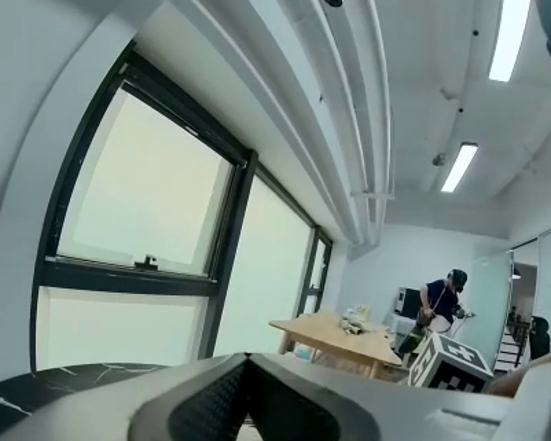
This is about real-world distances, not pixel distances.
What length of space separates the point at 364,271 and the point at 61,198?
4.302 meters

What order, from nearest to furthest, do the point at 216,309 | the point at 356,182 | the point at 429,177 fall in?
the point at 216,309
the point at 356,182
the point at 429,177

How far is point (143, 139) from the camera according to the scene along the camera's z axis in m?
0.785

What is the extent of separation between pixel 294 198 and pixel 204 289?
130.7 cm

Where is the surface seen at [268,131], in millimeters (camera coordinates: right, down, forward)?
(-30, -491, 1118)

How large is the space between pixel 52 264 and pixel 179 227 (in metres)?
0.606

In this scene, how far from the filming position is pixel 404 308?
323.3 centimetres

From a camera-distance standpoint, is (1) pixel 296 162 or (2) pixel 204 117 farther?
(1) pixel 296 162

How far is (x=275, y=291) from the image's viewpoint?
6.454 feet

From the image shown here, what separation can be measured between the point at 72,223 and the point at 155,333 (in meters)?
0.653

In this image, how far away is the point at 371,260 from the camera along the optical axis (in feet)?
12.793

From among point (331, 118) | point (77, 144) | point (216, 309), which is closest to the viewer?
point (77, 144)

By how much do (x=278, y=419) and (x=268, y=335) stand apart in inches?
84.25

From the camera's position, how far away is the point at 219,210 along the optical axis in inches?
47.68

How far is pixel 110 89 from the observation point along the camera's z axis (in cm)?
56.3

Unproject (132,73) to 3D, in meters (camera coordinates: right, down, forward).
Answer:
(-0.523, -0.599, 0.623)

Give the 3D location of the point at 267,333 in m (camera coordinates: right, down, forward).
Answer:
(-0.061, 1.126, 1.885)

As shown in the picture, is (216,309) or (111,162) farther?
(216,309)

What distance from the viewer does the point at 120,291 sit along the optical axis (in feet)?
2.107

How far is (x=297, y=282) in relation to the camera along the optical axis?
248.2 cm

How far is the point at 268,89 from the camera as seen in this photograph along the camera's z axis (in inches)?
40.10

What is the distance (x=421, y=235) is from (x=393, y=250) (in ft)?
2.143
